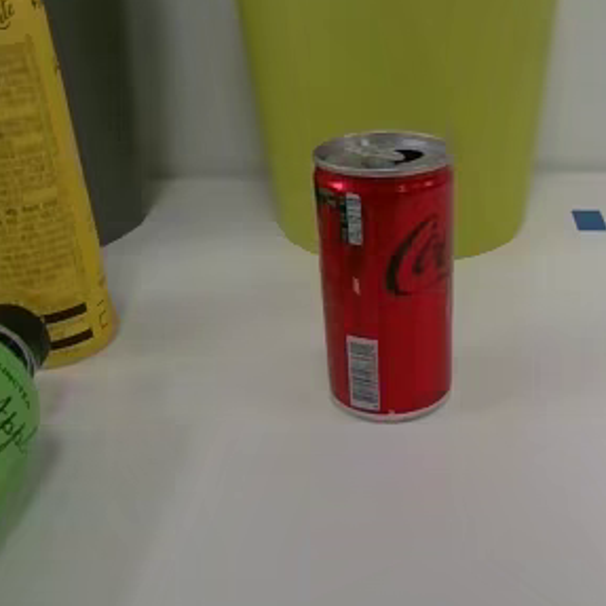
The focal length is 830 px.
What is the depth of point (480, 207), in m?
0.474
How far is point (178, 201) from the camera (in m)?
0.579
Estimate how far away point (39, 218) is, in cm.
34.9
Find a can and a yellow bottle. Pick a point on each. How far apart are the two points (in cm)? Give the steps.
Can: pixel (387, 273), depth ≈ 30.1 cm
Yellow bottle: pixel (1, 129), depth ≈ 32.6 cm
Gap across the image ≈ 16.6 cm
Depth gap = 32.6 - 30.1 = 2.5 cm
Straight-line distance = √(gap across the image² + depth gap²) = √(16.6² + 2.5²) = 16.8 cm
